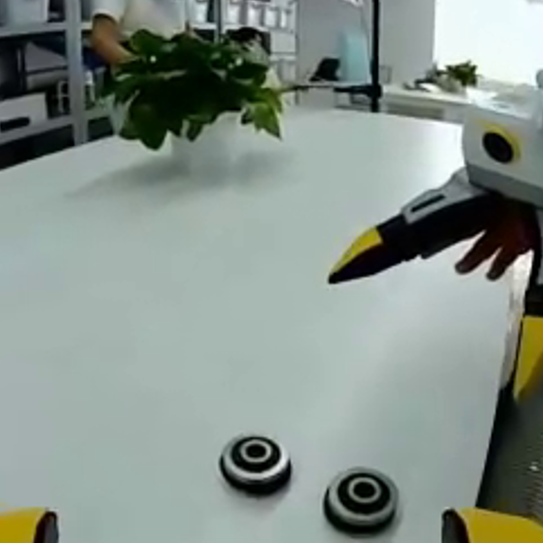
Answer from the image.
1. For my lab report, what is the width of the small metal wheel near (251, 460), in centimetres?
approx. 4.5cm
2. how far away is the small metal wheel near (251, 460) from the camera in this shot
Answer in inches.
approx. 11.0in
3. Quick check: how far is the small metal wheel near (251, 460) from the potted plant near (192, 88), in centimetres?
approx. 74.4cm
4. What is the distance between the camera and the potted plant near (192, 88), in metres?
approx. 0.826m
